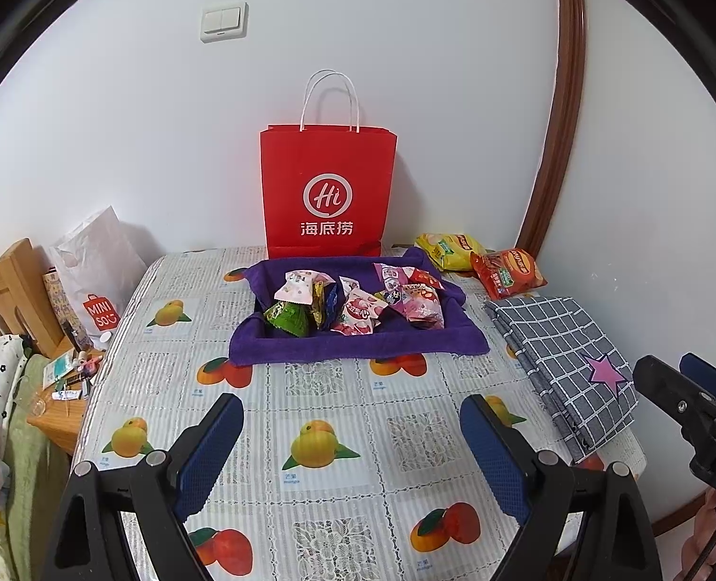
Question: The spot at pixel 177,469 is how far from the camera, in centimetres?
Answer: It's roughly 5.8cm from the lens.

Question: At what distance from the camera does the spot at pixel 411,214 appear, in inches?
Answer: 26.8in, roughly.

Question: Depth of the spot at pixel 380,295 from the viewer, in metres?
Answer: Somewhere near 0.468m.

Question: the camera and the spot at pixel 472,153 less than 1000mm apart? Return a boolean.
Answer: true

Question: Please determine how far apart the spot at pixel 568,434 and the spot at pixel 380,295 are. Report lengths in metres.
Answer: That's roughly 0.373m.

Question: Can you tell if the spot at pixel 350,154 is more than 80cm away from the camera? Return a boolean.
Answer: false

